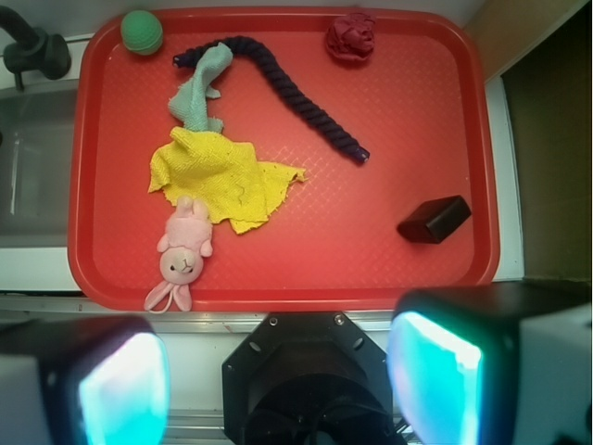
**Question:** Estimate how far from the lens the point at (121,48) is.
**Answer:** 310 mm

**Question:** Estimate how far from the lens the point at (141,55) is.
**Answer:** 303 mm

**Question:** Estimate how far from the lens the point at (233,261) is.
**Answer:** 291 mm

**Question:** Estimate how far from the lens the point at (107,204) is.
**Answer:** 296 mm

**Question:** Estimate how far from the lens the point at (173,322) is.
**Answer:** 292 mm

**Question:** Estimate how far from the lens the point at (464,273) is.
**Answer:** 296 mm

